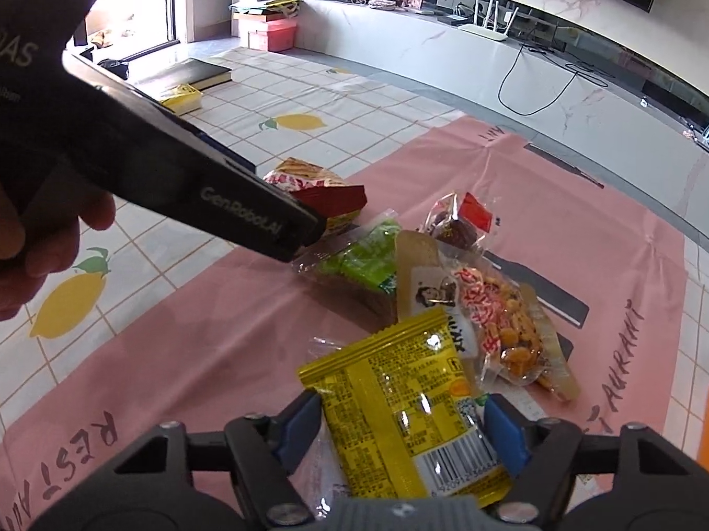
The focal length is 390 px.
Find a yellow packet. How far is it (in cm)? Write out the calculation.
Location: (399, 408)
Edges: (340, 460), (473, 400)
Apparent size = √((473 - 340)² + (460 - 400)²) = 146 px
Physical size ≈ 4.9 cm
Depth = focal length · physical size / apparent size = 390 · 4.9 / 146 = 13.1 cm
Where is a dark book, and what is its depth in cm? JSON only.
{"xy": [196, 73], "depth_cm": 40.0}
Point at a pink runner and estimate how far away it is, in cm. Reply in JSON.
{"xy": [219, 351], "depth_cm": 19.0}
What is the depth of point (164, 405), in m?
0.165
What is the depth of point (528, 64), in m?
1.262
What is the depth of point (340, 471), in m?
0.127
